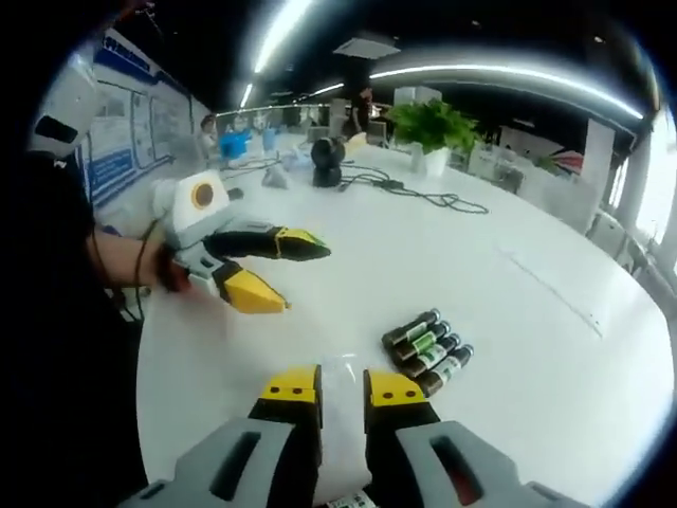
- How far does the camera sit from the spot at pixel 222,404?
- 13.9cm
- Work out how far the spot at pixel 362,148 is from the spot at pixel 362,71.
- 407.5cm
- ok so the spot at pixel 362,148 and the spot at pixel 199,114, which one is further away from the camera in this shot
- the spot at pixel 199,114
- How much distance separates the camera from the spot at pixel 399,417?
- 6.5cm
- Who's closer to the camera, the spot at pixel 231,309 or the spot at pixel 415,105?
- the spot at pixel 231,309
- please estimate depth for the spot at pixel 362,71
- 360.7cm
